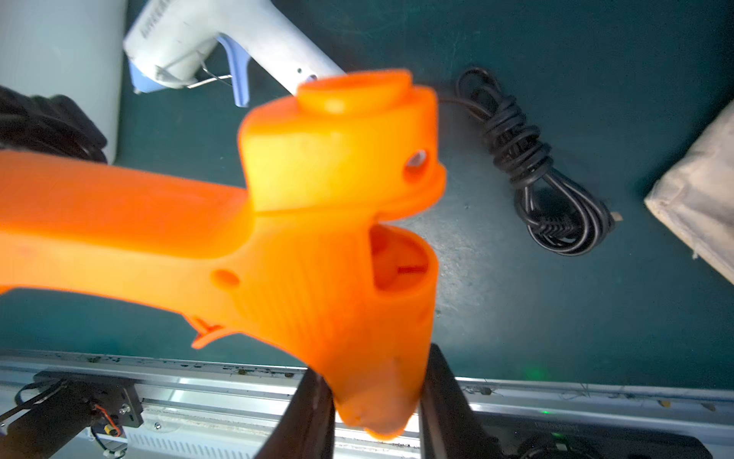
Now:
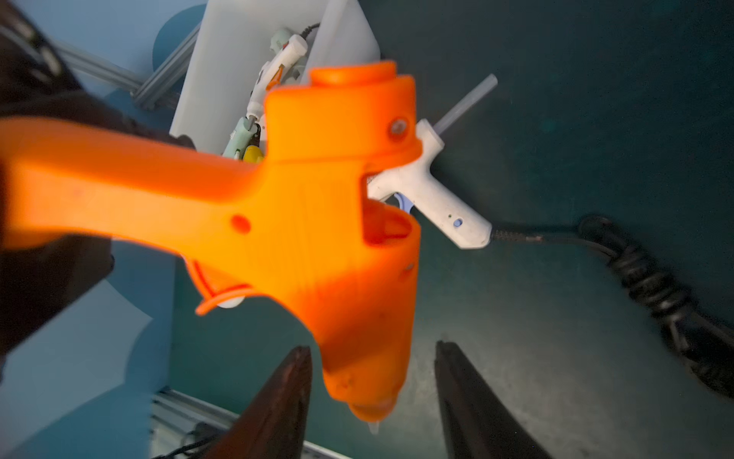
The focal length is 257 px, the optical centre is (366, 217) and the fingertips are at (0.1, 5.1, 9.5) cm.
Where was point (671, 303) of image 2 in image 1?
[530, 165]
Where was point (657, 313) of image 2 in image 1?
[515, 178]
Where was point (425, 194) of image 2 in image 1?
[262, 33]
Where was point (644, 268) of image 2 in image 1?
[514, 128]
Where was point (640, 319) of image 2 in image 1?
[498, 183]
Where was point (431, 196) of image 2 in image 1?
[270, 38]
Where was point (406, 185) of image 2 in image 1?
[232, 19]
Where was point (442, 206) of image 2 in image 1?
[287, 54]
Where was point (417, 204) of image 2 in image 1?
[252, 53]
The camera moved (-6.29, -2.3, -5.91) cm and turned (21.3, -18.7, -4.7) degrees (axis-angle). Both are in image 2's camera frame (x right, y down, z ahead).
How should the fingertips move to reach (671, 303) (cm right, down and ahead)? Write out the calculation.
In image 1: (530, 165)
Lens distortion: small, but non-square pixels can throw off triangulation
Estimated depth ≈ 18.8 cm
Right of the camera ≈ 22.3 cm
Down from the camera ≈ 5.9 cm
Offset = (right, down, depth) - fingertips = (22.3, 5.9, 18.8) - (0.1, 5.1, 9.5) = (22.2, 0.8, 9.3) cm
Would the fingertips close on that exact spot? no
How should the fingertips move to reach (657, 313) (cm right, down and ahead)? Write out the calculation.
In image 1: (515, 178)
Lens distortion: small, but non-square pixels can throw off triangulation
Estimated depth ≈ 19.5 cm
Right of the camera ≈ 22.1 cm
Down from the camera ≈ 6.9 cm
Offset = (right, down, depth) - fingertips = (22.1, 6.9, 19.5) - (0.1, 5.1, 9.5) = (22.0, 1.8, 10.0) cm
Would the fingertips close on that exact spot? no
